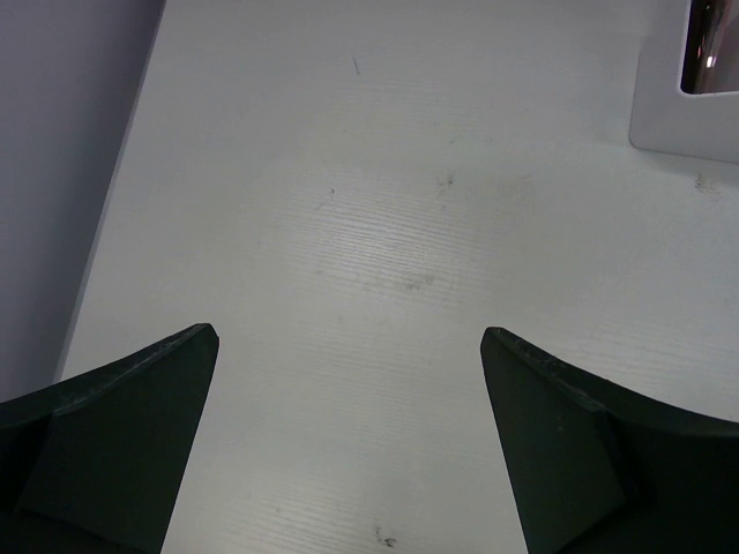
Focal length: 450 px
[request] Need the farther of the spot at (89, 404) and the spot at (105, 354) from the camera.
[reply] The spot at (105, 354).
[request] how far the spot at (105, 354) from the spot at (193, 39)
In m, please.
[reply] 0.292 m.
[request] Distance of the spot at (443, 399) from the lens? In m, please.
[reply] 0.333 m.
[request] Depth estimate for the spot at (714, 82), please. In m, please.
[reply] 0.304 m.
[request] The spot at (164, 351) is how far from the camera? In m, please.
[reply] 0.115 m.
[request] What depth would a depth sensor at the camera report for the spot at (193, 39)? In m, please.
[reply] 0.412 m.
